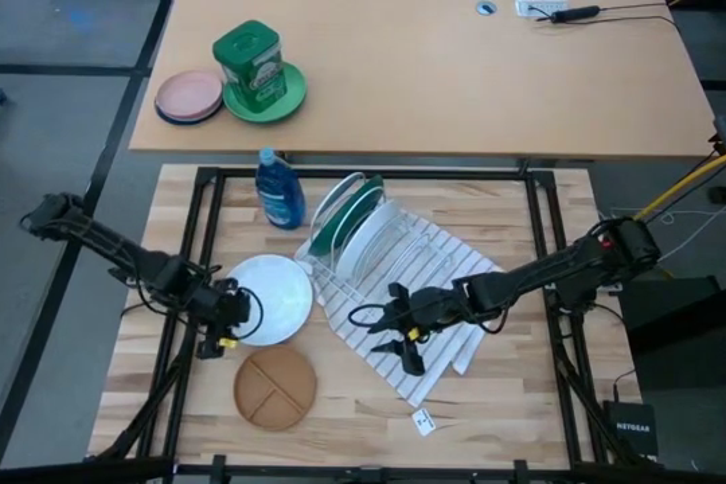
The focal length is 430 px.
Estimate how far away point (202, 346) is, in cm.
85.5
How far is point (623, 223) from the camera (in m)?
0.700
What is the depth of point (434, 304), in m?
0.706
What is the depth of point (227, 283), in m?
0.938
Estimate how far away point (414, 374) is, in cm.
78.2
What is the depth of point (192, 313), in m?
0.845
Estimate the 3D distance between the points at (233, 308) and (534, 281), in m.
0.536
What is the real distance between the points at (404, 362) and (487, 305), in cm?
18.0
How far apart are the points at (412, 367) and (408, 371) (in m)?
0.011
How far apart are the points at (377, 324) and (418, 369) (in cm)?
13.4
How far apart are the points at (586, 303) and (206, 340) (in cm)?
79.2
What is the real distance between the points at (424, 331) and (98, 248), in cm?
59.2
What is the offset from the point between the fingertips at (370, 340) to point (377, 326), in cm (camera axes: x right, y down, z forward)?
1.4, -3.1, -0.6
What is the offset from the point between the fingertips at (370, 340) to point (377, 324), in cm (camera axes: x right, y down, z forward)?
1.4, -3.3, -0.4
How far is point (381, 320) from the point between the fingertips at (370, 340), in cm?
4.8
